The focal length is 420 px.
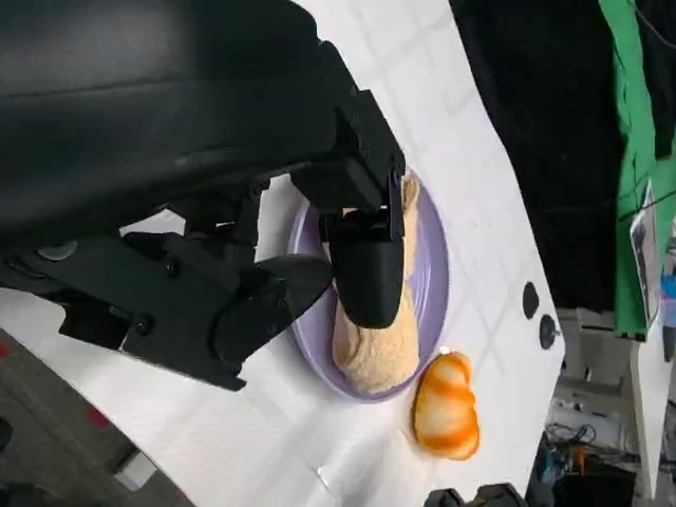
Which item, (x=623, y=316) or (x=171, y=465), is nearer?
(x=171, y=465)

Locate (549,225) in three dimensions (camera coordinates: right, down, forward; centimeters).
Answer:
(42.1, -6.1, 84.6)

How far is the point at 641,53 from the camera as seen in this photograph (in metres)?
0.810

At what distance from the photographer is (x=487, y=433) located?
19.91 inches

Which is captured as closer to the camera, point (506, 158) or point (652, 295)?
point (506, 158)

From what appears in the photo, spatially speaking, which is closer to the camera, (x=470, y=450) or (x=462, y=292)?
(x=470, y=450)

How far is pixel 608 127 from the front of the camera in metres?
0.712

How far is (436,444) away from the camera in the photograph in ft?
1.261

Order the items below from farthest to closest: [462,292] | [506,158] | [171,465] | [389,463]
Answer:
[506,158], [462,292], [389,463], [171,465]

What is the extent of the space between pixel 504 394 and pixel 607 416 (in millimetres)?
1588

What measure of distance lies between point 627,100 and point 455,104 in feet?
1.487

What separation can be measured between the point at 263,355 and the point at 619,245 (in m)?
0.776

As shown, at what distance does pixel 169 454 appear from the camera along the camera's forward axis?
0.761 ft

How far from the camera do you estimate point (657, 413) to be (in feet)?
3.410

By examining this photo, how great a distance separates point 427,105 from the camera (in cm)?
43.2

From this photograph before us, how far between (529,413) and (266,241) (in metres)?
0.519

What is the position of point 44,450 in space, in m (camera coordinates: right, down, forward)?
(-0.585, 0.385, 0.806)

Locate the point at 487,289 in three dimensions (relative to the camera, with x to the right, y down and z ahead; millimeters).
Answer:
(178, 43, 516)

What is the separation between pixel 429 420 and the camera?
1.260 feet

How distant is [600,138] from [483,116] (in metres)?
0.340

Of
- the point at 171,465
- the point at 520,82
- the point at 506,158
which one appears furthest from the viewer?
the point at 520,82

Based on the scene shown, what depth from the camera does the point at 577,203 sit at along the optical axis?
79.6 cm

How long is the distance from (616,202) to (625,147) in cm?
10.0
